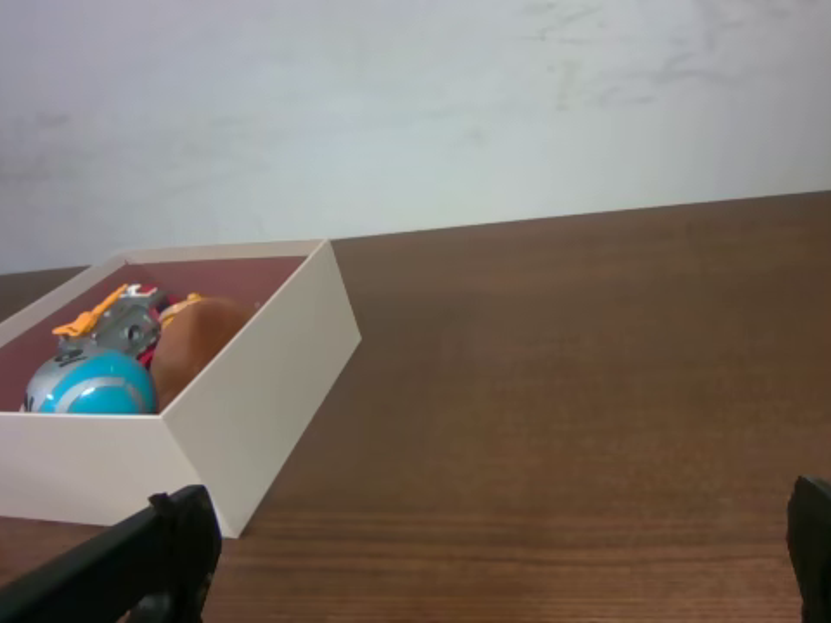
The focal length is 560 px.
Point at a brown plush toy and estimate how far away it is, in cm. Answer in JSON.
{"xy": [212, 319], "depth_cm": 35.0}
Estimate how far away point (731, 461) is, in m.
0.307
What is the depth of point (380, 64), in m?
0.554
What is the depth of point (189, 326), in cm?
33.9
